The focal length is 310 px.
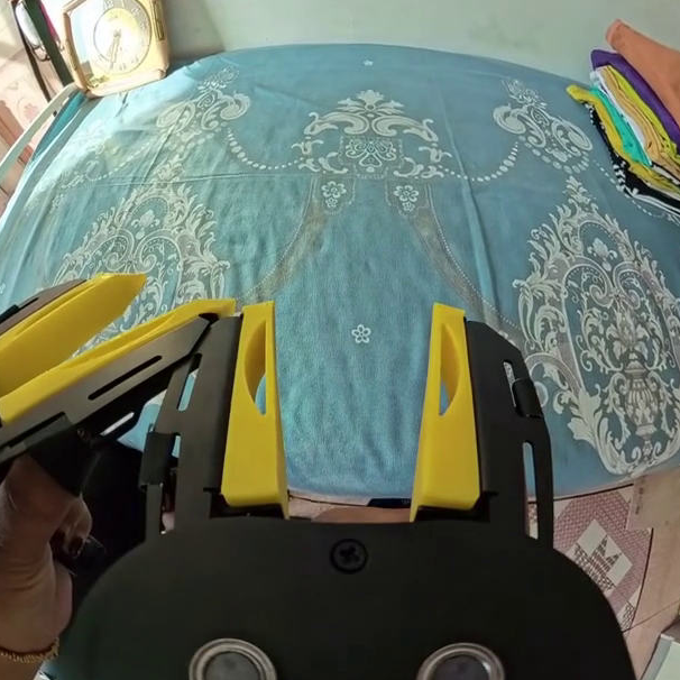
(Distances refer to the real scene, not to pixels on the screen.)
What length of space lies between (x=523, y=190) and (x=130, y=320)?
2.537 ft

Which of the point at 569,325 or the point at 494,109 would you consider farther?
the point at 494,109

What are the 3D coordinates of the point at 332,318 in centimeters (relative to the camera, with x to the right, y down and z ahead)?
(-1.1, -3.2, 45.6)

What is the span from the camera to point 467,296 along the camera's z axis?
0.456 metres

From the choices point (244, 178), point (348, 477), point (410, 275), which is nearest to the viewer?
point (348, 477)

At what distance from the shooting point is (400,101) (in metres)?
0.620

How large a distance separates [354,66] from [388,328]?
782 millimetres

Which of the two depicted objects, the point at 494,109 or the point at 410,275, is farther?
the point at 494,109

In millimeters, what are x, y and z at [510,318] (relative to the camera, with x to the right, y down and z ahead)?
(261, -30, 441)

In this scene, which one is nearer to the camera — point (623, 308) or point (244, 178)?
point (623, 308)

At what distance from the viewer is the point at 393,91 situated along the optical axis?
0.634 m

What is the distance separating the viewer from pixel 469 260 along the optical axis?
0.476 m

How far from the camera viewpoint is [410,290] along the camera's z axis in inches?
18.25

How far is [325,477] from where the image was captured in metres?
0.392

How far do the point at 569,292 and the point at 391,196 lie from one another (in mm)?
358

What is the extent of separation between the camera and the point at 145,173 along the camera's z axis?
599 millimetres

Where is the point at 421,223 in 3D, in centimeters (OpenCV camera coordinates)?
(13.9, -19.7, 50.4)

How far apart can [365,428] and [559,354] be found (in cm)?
31.6

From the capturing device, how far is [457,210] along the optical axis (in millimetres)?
509

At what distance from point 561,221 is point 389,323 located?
0.410 m

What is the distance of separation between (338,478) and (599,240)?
0.636 metres

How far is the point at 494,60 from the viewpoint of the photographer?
2.287 ft

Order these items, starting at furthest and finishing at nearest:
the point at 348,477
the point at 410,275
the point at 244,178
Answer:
the point at 244,178
the point at 410,275
the point at 348,477
